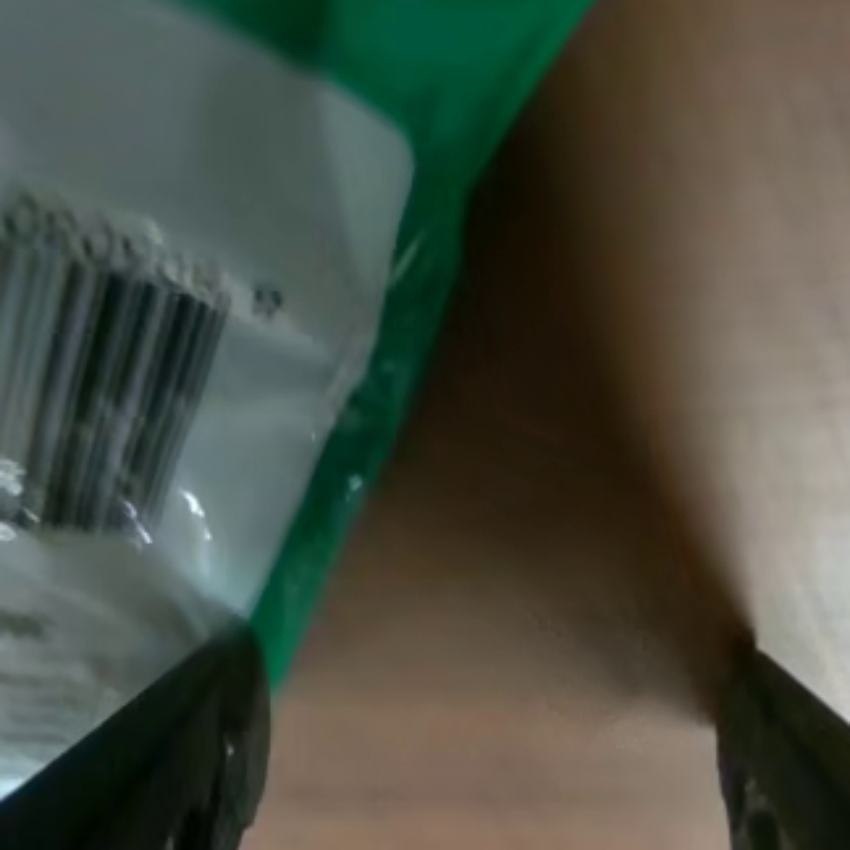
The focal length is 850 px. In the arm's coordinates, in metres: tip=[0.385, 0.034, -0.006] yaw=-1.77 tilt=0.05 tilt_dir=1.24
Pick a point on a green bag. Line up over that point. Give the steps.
Green bag: pixel (64, 150)
Where the gripper would land: (473, 667)
Offset right in the image: about -0.031 m
Offset up in the image: about 0.060 m
Image right, in the arm's axes = (cos(yaw), sin(yaw)) = (cos(-1.77), sin(-1.77)) = (-0.198, -0.980)
Image up, in the arm's axes = (-sin(yaw), cos(yaw)) = (0.980, -0.198)
Move = offset right * image right + offset up * image up = -0.031 * (-0.198, -0.980) + 0.060 * (0.980, -0.198) = (0.065, 0.019) m
Goal = tip + move = (0.385, 0.034) + (0.065, 0.019) = (0.450, 0.053) m
Distance to move = sqrt(0.065^2 + 0.019^2) = 0.068 m
Lined up to begin with (within 0.02 m)? 0.068 >= 0.02, so no
